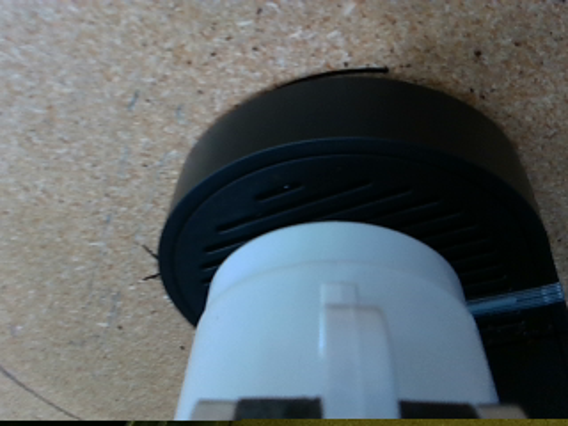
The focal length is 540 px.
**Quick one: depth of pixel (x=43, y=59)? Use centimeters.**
15.4

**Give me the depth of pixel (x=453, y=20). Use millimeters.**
139

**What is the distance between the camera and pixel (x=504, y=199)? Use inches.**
5.5

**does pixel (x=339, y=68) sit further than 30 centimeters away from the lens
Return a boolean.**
false

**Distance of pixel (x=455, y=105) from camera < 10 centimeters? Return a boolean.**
false

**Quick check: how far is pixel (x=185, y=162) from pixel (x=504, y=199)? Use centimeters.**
9.2

